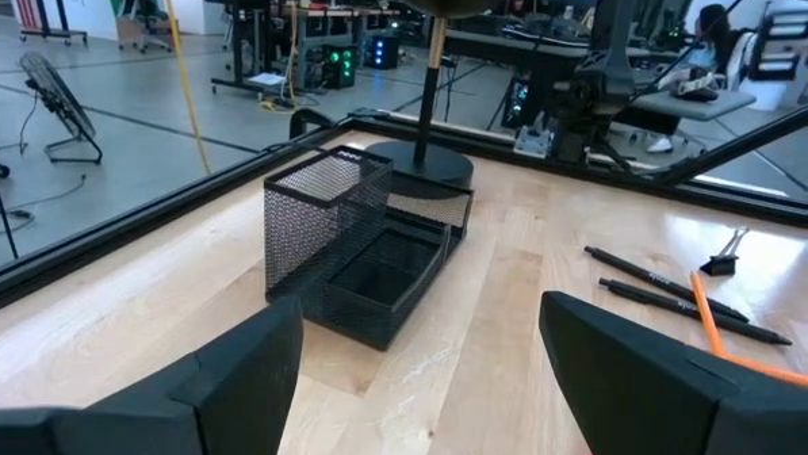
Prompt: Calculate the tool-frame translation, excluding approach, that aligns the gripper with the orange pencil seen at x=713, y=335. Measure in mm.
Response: 256 mm right, 140 mm down

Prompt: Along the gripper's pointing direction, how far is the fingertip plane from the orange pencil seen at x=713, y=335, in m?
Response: around 0.200 m

